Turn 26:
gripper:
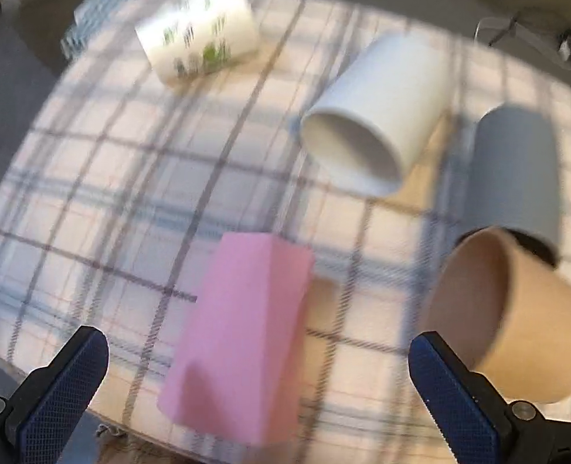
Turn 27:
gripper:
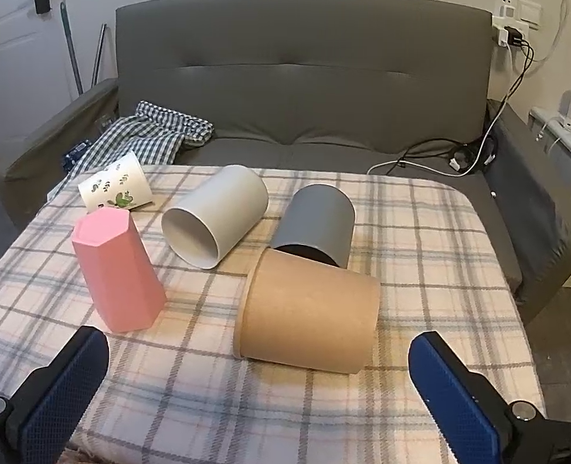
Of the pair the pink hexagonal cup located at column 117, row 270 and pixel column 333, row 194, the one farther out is pixel column 333, row 194.
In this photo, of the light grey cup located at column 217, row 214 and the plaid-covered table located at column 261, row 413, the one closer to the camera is the plaid-covered table.
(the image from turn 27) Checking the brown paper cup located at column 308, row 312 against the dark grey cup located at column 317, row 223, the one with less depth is the brown paper cup.
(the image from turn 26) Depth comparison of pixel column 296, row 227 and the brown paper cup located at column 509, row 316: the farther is pixel column 296, row 227.
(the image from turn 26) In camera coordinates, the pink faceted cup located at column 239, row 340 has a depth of 5.8in.
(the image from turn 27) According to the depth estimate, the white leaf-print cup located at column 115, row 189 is 15.1in from the camera.
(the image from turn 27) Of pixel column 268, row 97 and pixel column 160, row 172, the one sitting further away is pixel column 268, row 97.
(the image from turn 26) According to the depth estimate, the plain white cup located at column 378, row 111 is 6.9in from the camera.
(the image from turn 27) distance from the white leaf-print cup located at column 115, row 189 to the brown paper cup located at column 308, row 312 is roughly 11.2in
